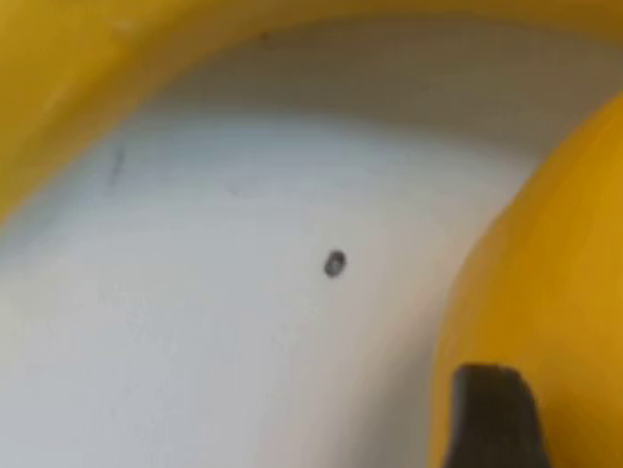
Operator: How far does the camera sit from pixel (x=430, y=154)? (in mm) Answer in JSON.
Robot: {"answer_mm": 175}
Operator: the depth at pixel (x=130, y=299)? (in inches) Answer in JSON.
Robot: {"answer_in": 6.9}
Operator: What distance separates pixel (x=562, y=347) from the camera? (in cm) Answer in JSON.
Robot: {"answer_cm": 12.4}
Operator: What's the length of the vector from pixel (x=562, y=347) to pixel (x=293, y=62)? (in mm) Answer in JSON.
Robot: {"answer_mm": 74}
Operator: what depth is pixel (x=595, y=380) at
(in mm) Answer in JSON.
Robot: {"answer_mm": 121}
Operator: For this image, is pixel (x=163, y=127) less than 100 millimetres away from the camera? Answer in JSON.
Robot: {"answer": false}
